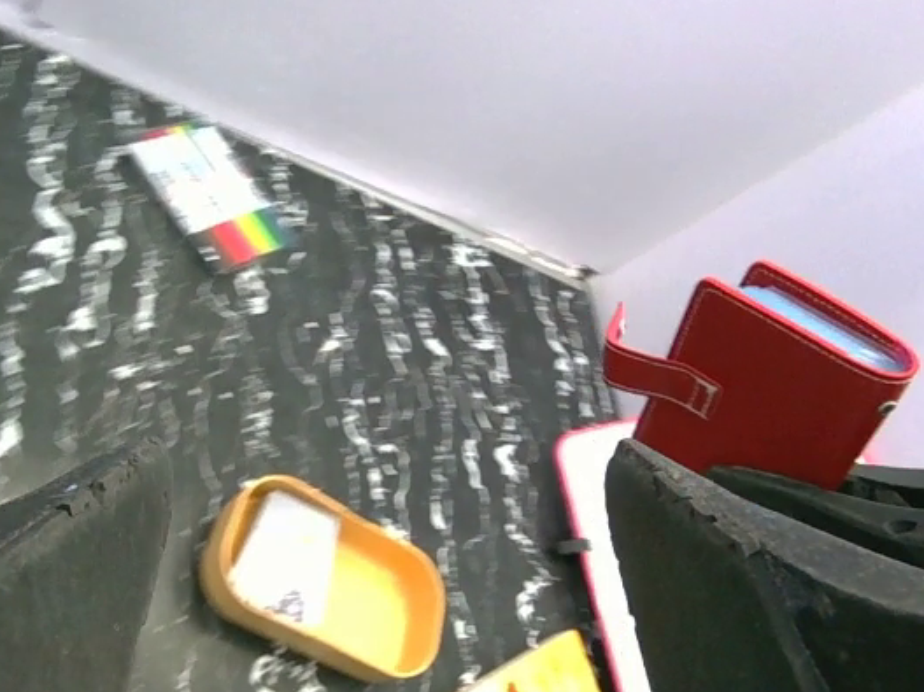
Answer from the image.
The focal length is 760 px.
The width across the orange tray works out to 0.111 m.
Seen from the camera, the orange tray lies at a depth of 0.593 m.
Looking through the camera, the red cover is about 0.289 m away.
